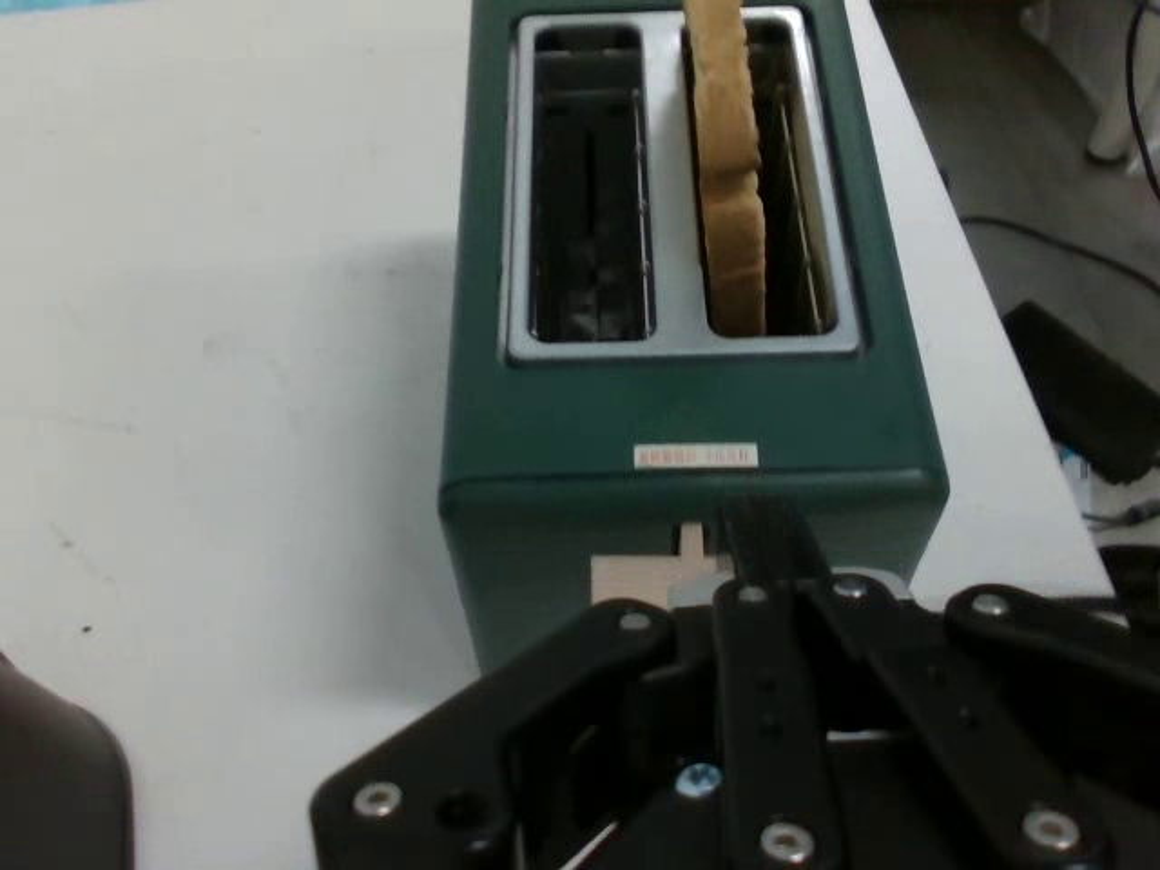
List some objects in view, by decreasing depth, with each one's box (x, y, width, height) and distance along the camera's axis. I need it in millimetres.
1. dark brown object: [1004, 303, 156, 181]; 1113 mm
2. dark brown object: [0, 660, 132, 210]; 343 mm
3. bread slice: [685, 0, 80, 337]; 283 mm
4. green toaster: [439, 0, 509, 669]; 281 mm

